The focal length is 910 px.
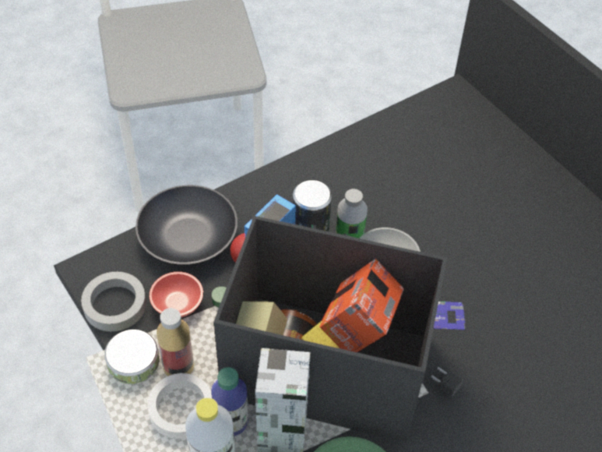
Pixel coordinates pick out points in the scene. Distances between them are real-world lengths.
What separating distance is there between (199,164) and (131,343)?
1539 mm

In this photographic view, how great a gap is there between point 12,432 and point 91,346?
31.0 cm

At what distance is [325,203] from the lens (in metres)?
1.535

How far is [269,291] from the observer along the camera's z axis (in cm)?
152.6

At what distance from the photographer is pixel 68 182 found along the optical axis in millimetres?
2880

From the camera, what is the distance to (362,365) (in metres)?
1.251

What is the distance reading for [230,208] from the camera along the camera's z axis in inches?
64.38

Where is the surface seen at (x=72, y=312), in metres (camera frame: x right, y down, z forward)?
(-0.652, 0.245, 2.578)

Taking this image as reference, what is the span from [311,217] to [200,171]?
142.8 cm

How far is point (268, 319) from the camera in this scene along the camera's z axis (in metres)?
1.365

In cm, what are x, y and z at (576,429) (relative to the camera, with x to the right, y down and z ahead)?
(43.2, 31.8, 141.8)

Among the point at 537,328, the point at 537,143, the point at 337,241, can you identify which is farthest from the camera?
the point at 537,143

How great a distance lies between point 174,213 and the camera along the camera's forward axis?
1660mm

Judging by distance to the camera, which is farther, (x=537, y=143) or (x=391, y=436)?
(x=537, y=143)

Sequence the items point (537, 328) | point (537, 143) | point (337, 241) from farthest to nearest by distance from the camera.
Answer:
point (537, 143)
point (537, 328)
point (337, 241)

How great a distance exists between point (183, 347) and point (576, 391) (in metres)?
0.634

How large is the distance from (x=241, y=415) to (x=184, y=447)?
10.7 centimetres

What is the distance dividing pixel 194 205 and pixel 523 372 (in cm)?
65.2

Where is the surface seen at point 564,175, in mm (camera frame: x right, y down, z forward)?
(509, -97, 1750)

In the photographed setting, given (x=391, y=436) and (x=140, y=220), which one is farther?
(x=140, y=220)

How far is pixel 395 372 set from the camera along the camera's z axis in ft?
4.080

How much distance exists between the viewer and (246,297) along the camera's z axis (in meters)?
1.444
